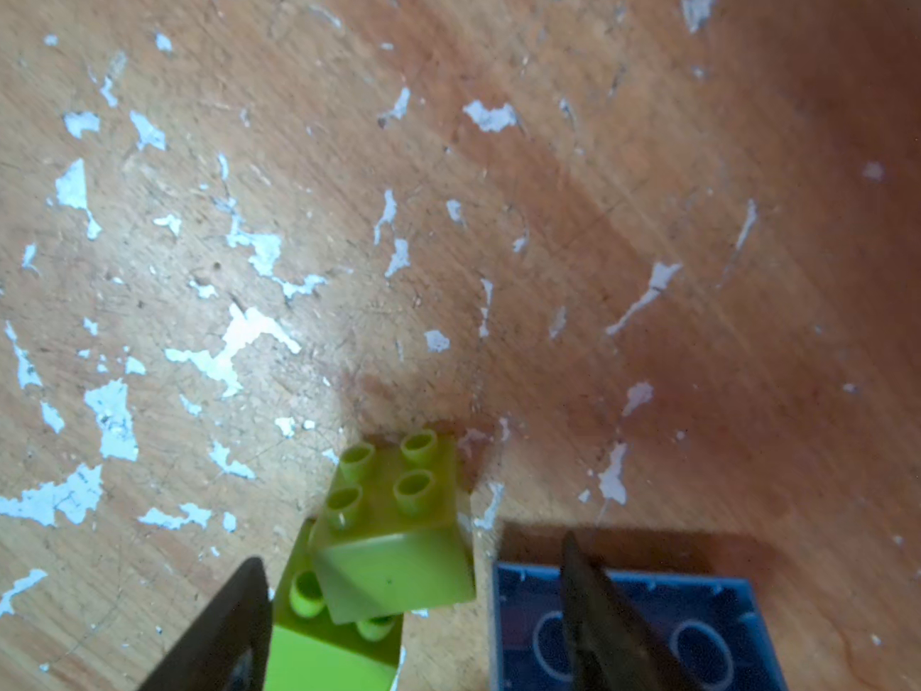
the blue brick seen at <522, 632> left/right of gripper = right
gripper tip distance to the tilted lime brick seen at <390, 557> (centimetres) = 0.7
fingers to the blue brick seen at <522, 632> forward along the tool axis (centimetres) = 0.9
